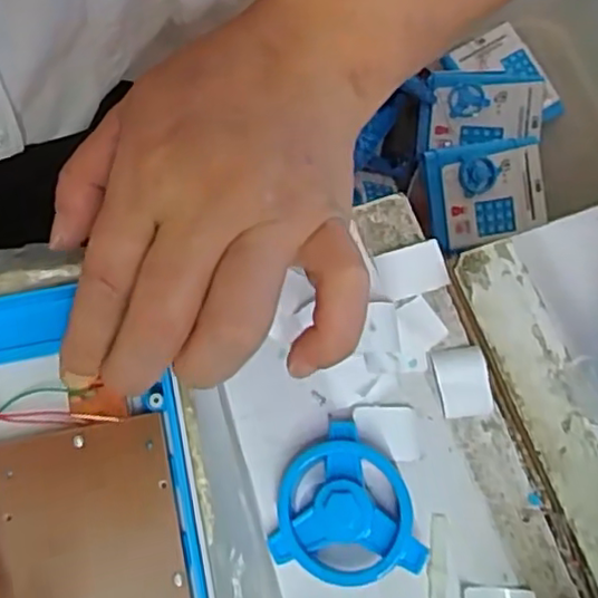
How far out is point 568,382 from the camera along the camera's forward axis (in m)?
0.298

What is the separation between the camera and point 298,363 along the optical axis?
0.222m

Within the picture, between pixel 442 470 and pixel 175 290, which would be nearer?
pixel 175 290

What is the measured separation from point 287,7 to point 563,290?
161 millimetres

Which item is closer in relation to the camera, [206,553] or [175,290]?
[175,290]

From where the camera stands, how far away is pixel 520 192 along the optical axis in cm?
96.1

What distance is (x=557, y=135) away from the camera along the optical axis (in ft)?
3.800

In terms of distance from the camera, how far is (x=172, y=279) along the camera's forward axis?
209 mm

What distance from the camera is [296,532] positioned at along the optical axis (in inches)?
10.77

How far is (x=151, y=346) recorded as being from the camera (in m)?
0.212

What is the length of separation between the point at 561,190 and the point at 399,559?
1007 mm

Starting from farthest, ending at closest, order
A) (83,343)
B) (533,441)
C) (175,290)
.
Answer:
(533,441), (83,343), (175,290)

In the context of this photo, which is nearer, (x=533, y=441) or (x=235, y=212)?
(x=235, y=212)

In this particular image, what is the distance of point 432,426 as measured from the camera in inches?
11.78

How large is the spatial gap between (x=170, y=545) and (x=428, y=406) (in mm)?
119

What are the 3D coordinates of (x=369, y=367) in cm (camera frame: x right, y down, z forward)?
(2.8, 2.7, 29.5)

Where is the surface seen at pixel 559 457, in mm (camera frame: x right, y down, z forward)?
(97, 59, 291)

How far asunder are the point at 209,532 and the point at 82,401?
0.061 metres

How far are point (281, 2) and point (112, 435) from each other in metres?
0.161

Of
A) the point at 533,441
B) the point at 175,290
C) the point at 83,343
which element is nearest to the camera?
the point at 175,290

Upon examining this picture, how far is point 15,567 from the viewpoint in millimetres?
227

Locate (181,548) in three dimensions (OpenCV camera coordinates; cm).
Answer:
(-3.9, 8.0, 23.7)

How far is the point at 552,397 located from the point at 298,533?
4.45 inches
